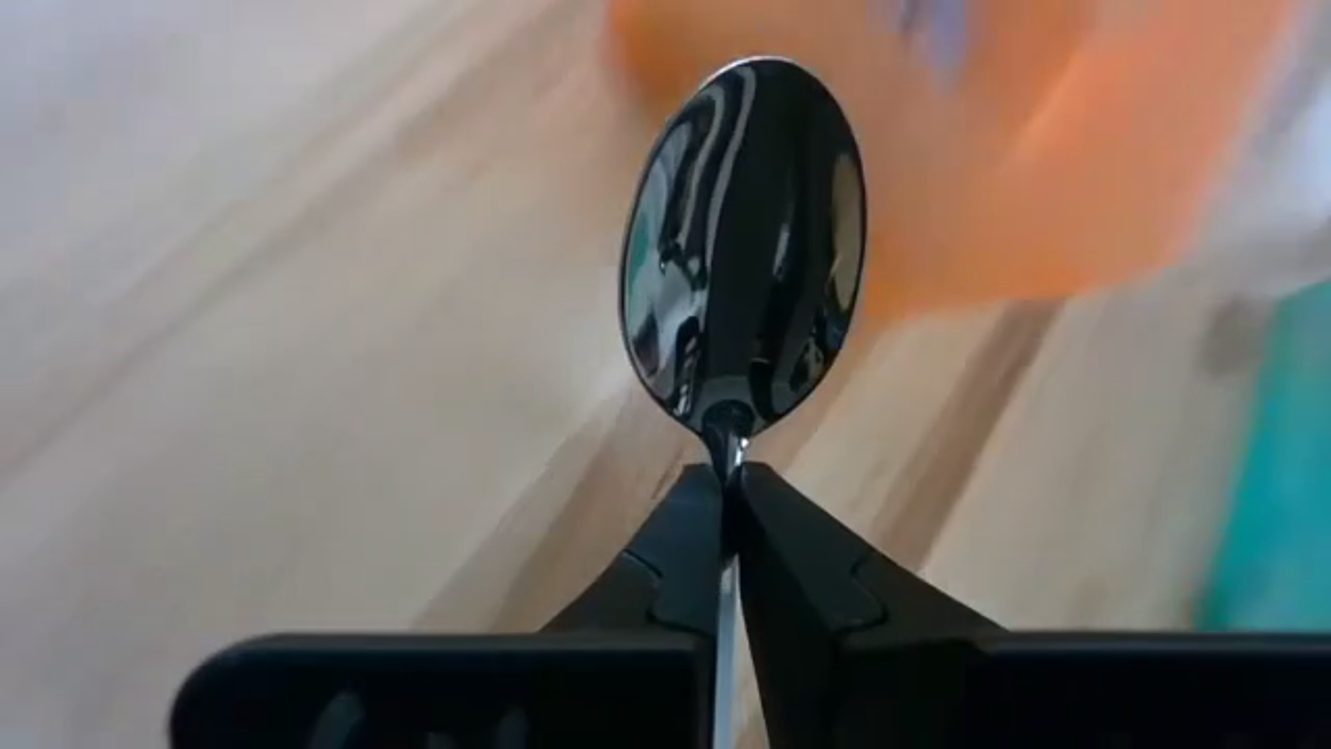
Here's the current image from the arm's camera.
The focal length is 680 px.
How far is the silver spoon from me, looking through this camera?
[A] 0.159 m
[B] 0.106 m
[B]

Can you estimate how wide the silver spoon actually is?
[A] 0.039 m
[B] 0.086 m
[A]

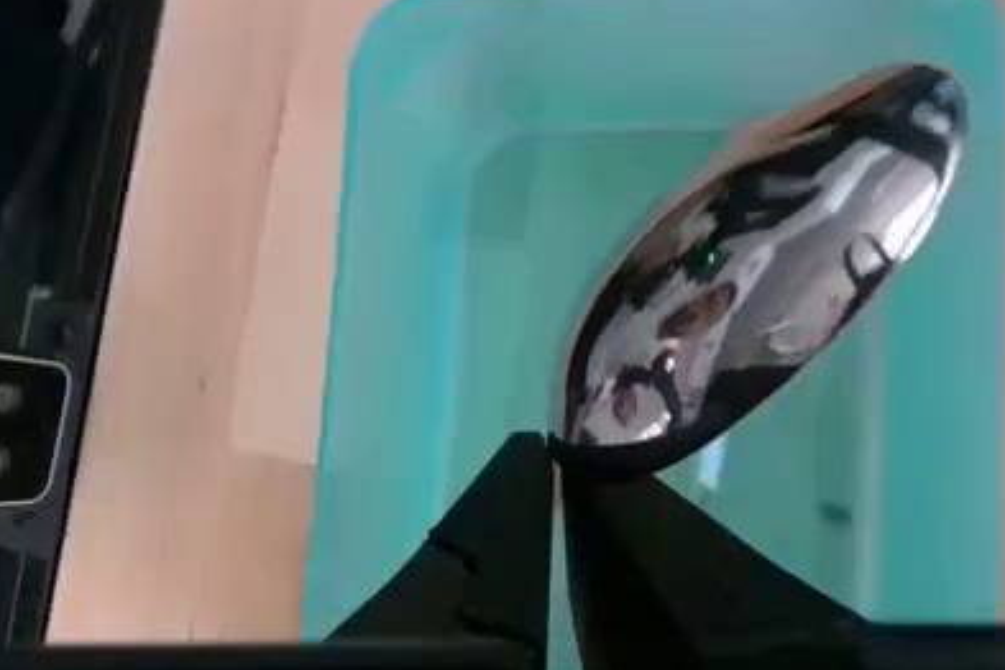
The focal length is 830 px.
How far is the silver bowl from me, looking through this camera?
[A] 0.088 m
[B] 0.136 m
[A]

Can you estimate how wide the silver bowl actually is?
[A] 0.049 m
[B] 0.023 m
[B]

